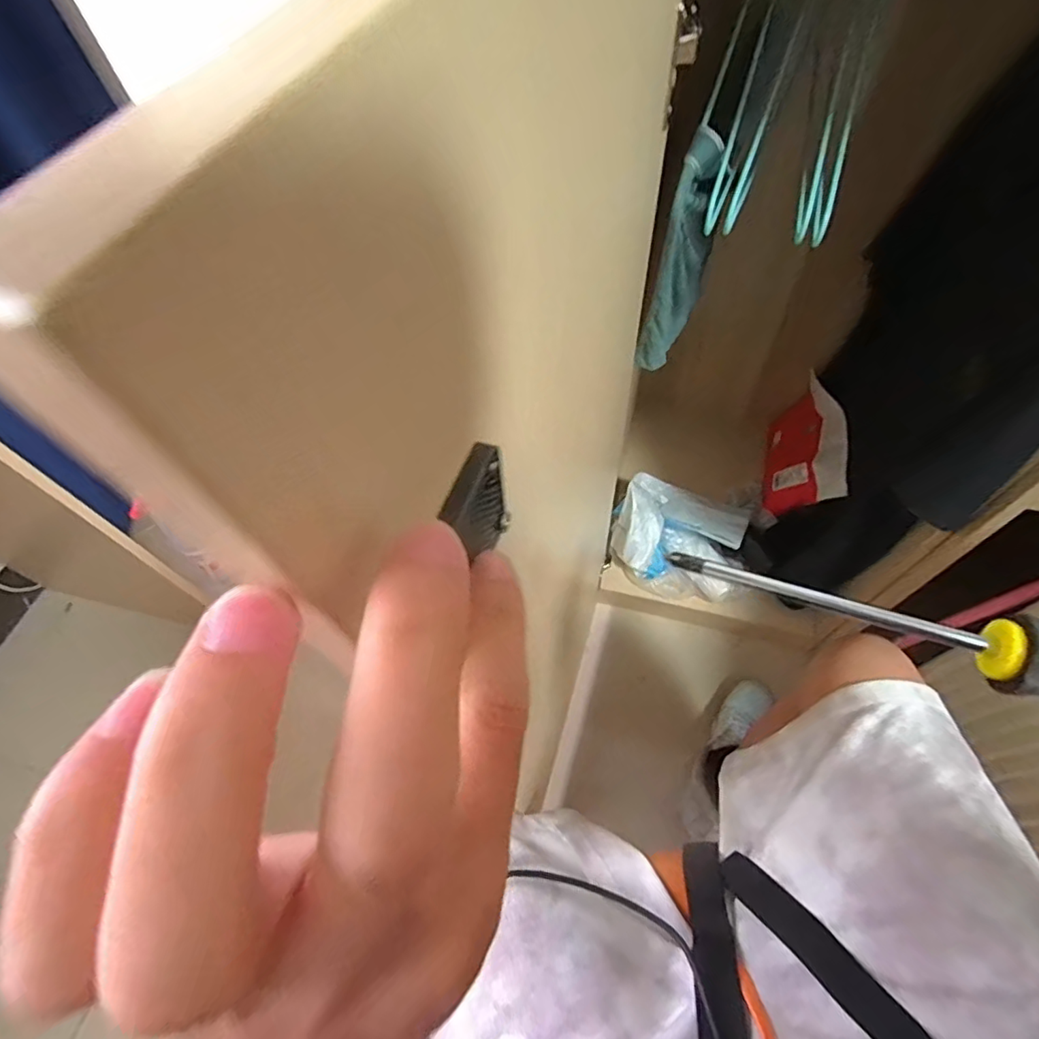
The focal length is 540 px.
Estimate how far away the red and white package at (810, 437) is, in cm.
109.1
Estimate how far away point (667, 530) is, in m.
0.99
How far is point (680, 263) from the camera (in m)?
0.55
